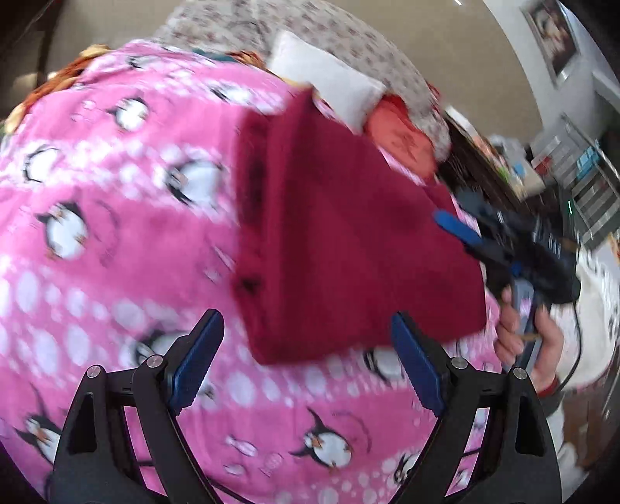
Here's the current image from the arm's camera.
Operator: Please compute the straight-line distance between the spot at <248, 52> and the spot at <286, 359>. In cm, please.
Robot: 79.2 cm.
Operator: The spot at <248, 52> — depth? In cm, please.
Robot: 51.7 cm.
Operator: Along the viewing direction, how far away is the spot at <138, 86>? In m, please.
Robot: 0.157 m.
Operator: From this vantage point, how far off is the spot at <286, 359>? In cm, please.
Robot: 15.1 cm.
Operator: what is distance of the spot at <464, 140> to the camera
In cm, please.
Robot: 105.4 cm.
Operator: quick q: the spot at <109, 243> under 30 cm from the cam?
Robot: Yes.
